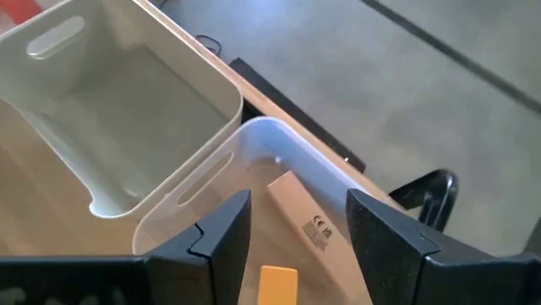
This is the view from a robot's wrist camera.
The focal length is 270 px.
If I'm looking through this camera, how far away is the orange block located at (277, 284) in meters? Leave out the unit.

0.21

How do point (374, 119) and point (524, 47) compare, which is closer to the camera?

point (374, 119)

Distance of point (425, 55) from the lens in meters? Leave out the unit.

1.46

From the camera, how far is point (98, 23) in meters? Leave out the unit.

0.27

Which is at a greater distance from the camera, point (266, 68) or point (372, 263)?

point (266, 68)

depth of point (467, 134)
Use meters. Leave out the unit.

1.29

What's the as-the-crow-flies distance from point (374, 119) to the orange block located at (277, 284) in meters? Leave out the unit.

1.20

